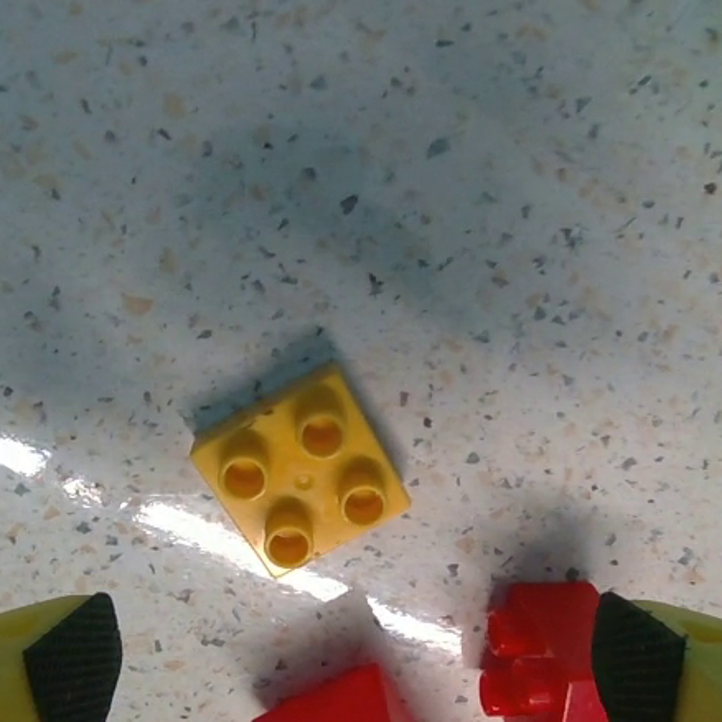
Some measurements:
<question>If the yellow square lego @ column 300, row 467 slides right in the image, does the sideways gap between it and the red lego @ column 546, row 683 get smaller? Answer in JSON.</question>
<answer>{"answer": "yes"}</answer>
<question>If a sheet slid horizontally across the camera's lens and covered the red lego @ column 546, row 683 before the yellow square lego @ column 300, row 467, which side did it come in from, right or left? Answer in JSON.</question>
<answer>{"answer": "right"}</answer>
